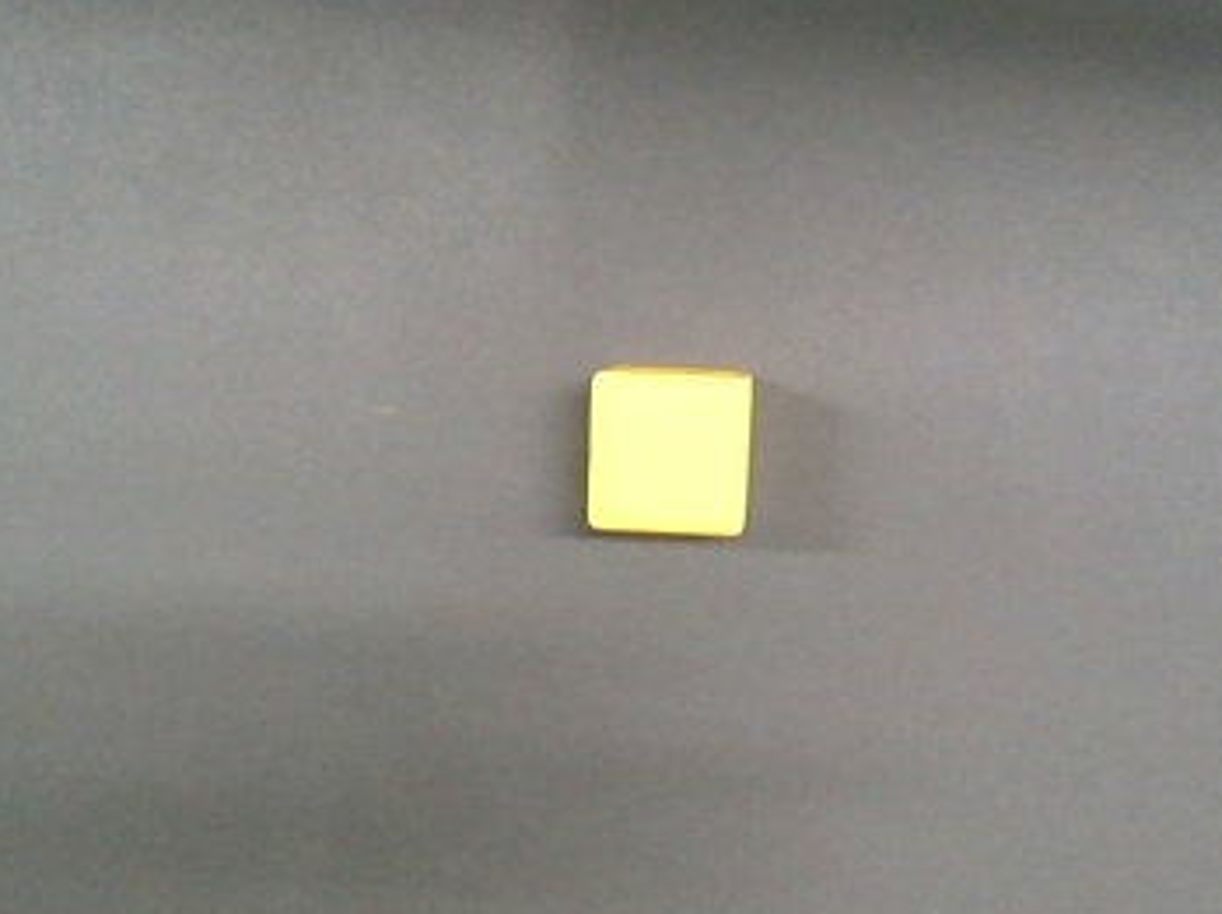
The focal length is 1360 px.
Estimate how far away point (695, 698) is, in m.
0.492
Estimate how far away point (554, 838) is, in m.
0.501
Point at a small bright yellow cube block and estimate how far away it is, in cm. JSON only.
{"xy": [670, 428], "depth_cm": 43.4}
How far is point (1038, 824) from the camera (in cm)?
49.4
